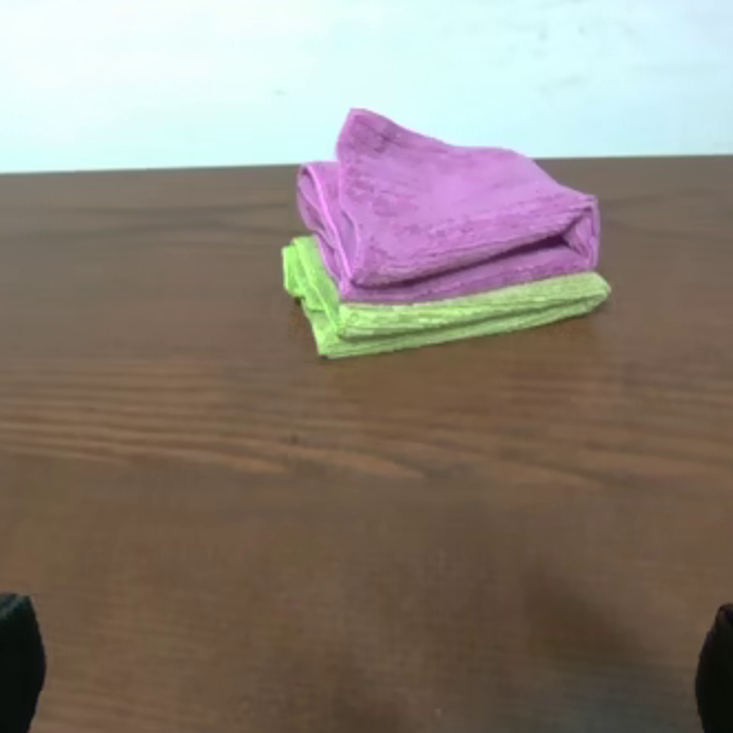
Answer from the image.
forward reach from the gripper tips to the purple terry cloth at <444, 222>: 0.296 m.
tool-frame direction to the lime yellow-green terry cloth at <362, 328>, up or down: Down.
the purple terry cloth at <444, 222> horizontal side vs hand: Right.
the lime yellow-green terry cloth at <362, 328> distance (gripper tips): 0.282 m.
